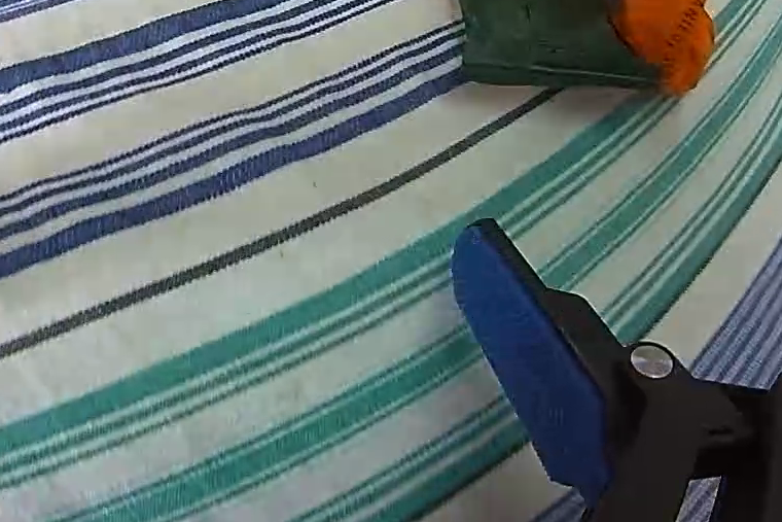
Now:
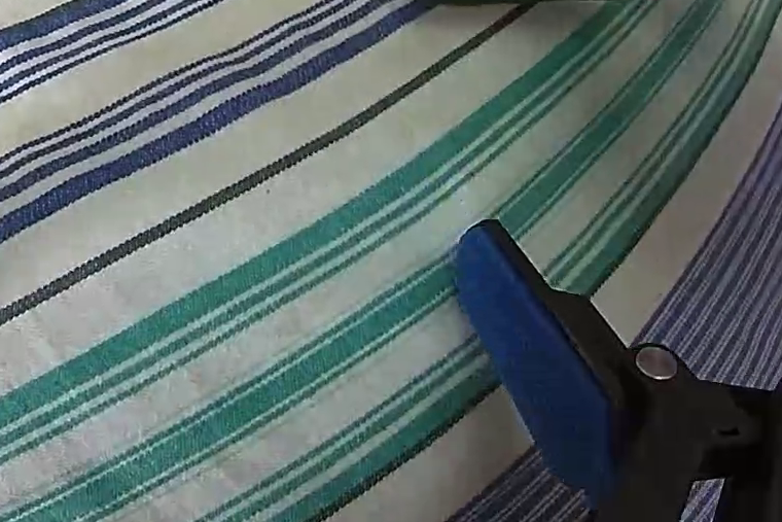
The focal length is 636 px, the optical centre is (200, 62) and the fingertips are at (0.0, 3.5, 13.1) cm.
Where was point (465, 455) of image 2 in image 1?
out of view
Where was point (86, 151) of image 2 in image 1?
[102, 195]
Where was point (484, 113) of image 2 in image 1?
[507, 194]
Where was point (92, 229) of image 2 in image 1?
[99, 273]
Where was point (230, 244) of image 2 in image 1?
[239, 303]
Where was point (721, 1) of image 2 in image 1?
[754, 91]
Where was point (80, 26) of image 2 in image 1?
[109, 66]
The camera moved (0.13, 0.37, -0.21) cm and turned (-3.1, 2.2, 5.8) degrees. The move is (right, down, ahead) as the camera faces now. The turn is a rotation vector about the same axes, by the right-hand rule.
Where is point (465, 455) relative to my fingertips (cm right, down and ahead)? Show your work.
Same point in image 1: out of view, so can't triangulate
Depth ≈ 9.1 cm
Right of the camera ≈ 4.8 cm
Down from the camera ≈ 7.1 cm
From the fingertips = (right, down, depth) - fingertips = (4.8, 7.1, 9.1) - (0.0, 3.5, 13.1) = (4.8, 3.6, -4.0) cm
Between the fingers? no
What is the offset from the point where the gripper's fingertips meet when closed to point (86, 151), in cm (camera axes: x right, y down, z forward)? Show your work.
Same point in image 1: (102, 195)
Lens distortion: small
With the camera's turn undone = (102, 195) rotated by (3.1, -2.2, -5.8) degrees = (90, 171)
Shift in y = 171 - 151 = 20 px
Pixels from centre = 171 - 62 = 109 px
Depth = (focal length × move down - pixels from centre × move ahead) / shift = (636 × 0.37 - 109 × (-0.21)) / 20 = (235.32 - (-22.89)) / 20 = 258.21 / 20 = 12.9 cm
Right of the camera = (x - centre x) × depth / focal length = (86 - 200) × 12.9 / 636 = -2.3 cm
Down from the camera = (y - centre y) × depth / focal length = (151 - 62) × 12.9 / 636 = 1.8 cm
From the fingertips = (right, down, depth) - fingertips = (-2.3, 1.8, 12.9) - (0.0, 3.5, 13.1) = (-2.3, -1.7, -0.2) cm
Between the fingers? maybe
